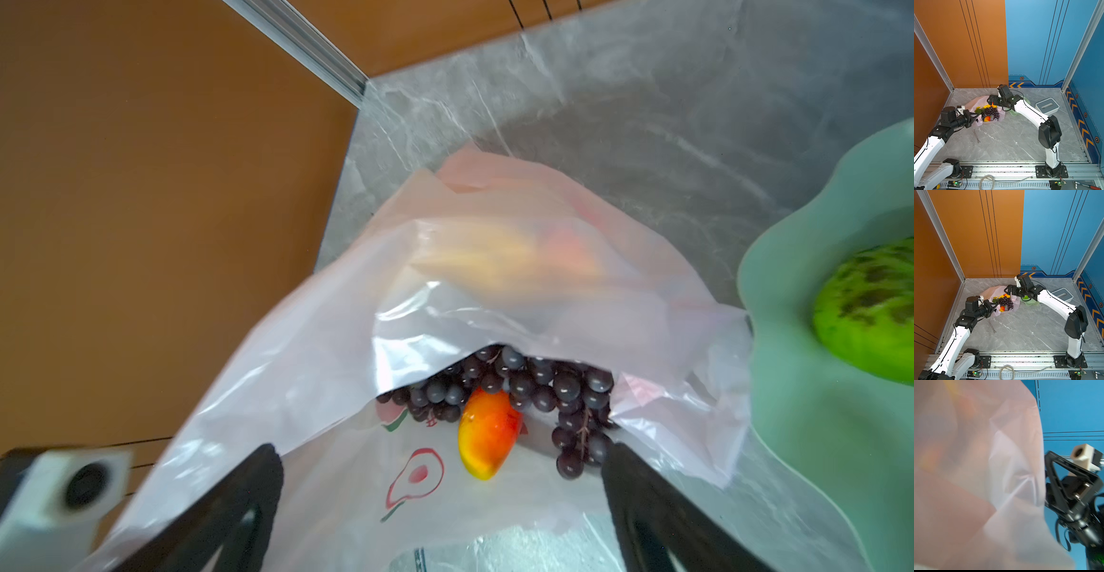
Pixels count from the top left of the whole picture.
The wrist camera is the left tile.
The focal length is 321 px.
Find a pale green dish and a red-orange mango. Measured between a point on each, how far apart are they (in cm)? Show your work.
Pale green dish: at (791, 396), depth ~ 17.7 cm
Red-orange mango: at (487, 435), depth ~ 26.3 cm
Offset across the image ~ 16.8 cm
Depth offset = 26.3 - 17.7 = 8.6 cm
Distance = sqrt(offset across the image**2 + depth offset**2) = sqrt(16.8**2 + 8.6**2) = 18.9 cm
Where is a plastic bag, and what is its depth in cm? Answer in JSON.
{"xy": [494, 306], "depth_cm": 13.9}
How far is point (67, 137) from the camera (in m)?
0.37
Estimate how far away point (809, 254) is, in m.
0.18
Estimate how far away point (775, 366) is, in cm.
17.6
